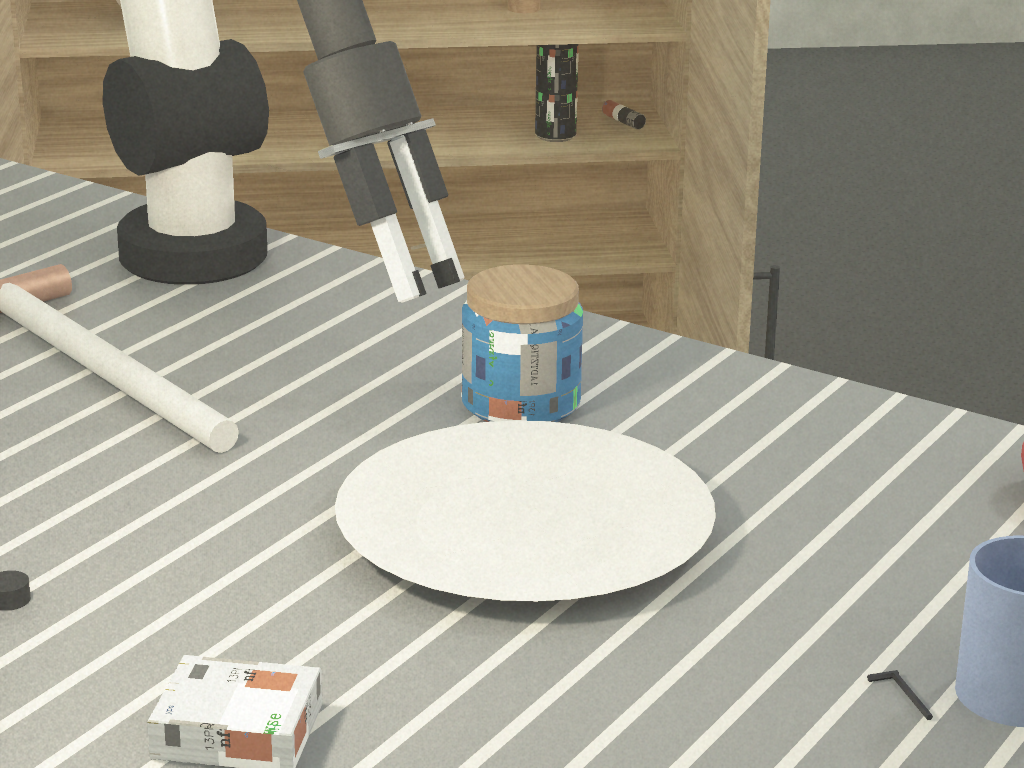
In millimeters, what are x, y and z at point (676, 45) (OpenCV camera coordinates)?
(207, -425, 2768)

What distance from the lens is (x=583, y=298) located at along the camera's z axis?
10.072 ft

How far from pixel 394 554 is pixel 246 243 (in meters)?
0.53

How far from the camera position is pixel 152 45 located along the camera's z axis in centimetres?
181.2

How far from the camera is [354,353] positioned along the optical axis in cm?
173.8

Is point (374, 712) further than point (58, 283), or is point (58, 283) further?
point (58, 283)

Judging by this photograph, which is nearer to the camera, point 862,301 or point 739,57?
point 739,57

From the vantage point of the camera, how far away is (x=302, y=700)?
1243 millimetres

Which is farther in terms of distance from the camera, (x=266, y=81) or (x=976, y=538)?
(x=266, y=81)

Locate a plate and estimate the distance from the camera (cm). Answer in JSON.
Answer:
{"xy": [525, 510], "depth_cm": 149.7}

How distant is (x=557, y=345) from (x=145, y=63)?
461 mm

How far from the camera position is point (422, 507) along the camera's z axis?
1499 millimetres

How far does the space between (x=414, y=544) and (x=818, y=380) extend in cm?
40.9

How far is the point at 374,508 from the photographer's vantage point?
1.48m

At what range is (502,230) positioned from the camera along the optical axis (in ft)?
9.64

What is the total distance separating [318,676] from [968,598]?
378mm

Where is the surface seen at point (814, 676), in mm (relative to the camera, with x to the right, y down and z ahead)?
(181, 175, 1320)

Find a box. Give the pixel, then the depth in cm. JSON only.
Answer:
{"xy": [235, 713], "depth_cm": 123.0}

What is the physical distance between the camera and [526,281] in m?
1.62
